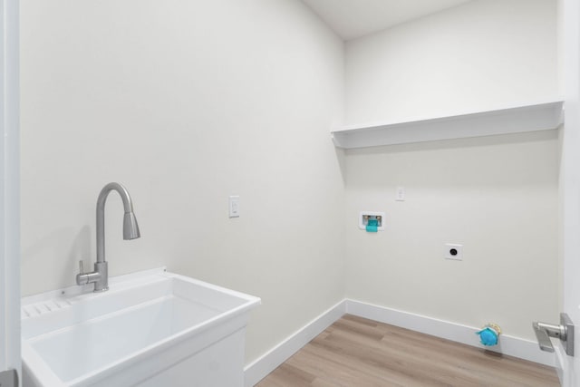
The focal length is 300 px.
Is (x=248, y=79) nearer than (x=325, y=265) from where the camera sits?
Yes

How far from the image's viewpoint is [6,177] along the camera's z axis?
379mm

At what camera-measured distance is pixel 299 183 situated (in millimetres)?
2227

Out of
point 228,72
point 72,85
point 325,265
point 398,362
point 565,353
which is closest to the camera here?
point 565,353

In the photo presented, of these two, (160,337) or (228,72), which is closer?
(160,337)

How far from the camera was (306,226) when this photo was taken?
7.57 feet

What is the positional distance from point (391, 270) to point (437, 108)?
139 cm

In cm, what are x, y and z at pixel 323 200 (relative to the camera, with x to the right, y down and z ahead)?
(28, 6, 251)

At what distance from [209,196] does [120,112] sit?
553mm

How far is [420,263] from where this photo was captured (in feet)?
8.00

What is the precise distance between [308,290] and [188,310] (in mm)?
1329

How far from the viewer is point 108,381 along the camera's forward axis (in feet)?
2.04

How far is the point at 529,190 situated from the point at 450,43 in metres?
1.24

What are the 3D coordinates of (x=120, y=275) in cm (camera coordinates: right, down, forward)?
(-66, 32, 116)

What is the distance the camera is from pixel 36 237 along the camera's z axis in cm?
96

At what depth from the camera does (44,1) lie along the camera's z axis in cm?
98

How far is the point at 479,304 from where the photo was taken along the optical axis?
220 cm

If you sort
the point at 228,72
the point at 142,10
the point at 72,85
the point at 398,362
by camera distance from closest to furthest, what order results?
the point at 72,85 < the point at 142,10 < the point at 228,72 < the point at 398,362

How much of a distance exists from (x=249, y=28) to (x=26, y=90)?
3.98 feet

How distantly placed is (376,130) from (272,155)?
1.12 meters

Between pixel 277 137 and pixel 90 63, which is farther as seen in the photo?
pixel 277 137

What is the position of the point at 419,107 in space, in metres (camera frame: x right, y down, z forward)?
(1.06, -0.71, 2.45)

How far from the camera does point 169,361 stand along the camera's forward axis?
0.74 m
